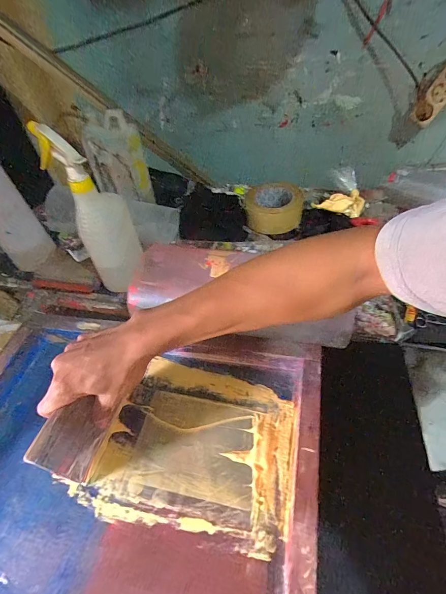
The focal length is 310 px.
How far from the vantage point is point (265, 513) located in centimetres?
33.5

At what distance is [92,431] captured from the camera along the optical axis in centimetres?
34.9

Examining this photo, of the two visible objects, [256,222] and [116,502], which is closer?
[116,502]

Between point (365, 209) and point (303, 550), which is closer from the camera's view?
point (303, 550)

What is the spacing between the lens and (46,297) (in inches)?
23.56

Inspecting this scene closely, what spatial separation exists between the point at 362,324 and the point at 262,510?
0.930 ft

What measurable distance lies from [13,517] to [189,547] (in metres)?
0.207

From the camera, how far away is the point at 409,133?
2.682ft

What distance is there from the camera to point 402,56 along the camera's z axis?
2.541ft

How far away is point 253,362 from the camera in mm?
444

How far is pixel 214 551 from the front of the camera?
1.049ft

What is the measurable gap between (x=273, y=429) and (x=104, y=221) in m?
0.389

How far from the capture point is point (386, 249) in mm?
244

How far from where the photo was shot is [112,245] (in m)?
0.497

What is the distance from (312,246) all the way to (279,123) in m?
0.822

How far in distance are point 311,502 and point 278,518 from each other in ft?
0.153

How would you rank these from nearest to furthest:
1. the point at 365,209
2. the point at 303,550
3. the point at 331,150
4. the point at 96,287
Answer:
the point at 303,550 < the point at 96,287 < the point at 365,209 < the point at 331,150

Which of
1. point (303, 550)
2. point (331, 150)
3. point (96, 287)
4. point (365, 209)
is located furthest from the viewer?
point (331, 150)

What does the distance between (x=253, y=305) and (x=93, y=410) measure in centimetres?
21.4

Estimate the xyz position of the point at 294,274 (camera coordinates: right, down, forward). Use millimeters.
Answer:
(66, -21, 288)

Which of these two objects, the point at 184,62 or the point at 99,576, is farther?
the point at 184,62

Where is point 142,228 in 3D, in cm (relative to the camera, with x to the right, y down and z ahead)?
(-15.6, -13.2, 60.5)

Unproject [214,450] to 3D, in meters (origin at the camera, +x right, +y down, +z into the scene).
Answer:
(-0.010, 0.188, 0.381)
